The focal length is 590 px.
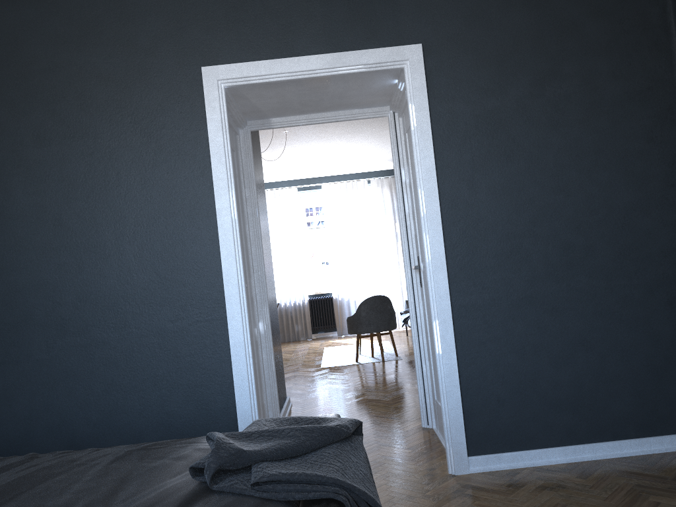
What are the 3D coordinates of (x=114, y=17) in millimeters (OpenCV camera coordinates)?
(-1196, -1313, 3133)

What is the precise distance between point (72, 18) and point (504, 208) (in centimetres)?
252

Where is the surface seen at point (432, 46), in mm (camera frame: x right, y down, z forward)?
(507, -1157, 3132)

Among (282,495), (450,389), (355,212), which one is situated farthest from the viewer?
(355,212)

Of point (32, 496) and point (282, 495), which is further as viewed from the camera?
point (32, 496)

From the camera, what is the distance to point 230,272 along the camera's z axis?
307cm

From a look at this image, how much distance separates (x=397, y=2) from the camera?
10.3ft

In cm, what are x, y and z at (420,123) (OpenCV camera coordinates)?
(44, -74, 309)

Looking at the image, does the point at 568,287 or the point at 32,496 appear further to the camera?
the point at 568,287

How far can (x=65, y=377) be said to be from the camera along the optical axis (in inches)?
122

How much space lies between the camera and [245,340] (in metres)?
3.08

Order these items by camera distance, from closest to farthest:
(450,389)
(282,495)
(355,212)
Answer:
(282,495) < (450,389) < (355,212)

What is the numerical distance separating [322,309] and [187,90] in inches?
309

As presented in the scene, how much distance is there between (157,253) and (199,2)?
4.48ft

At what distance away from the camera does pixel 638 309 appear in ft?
10.2

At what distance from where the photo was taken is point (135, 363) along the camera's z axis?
309 cm

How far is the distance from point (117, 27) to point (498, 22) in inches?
80.1

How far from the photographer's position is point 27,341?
310 cm

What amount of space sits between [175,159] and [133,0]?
886 mm

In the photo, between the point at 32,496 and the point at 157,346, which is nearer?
the point at 32,496

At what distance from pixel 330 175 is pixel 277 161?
172cm

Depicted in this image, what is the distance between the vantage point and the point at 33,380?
3.09m

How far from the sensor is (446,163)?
10.2 ft
